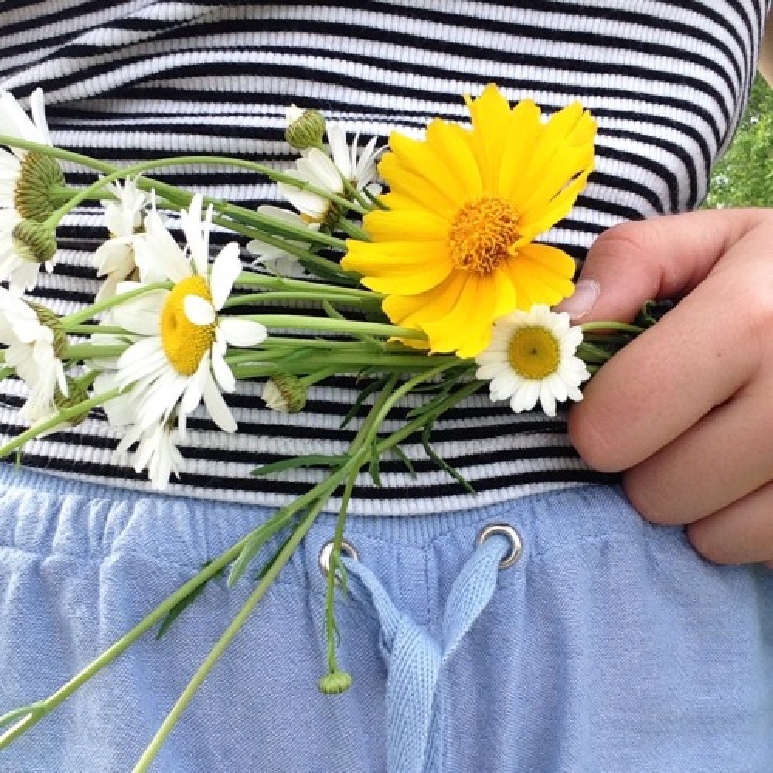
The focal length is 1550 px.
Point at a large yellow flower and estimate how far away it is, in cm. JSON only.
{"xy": [473, 218], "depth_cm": 32.4}
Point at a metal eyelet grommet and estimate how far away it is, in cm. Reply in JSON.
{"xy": [509, 535], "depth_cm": 37.4}
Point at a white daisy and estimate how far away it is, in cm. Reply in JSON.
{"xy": [181, 326], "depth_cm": 29.3}
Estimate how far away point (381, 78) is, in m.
0.389
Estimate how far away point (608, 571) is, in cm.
38.2
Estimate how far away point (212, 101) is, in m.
0.388
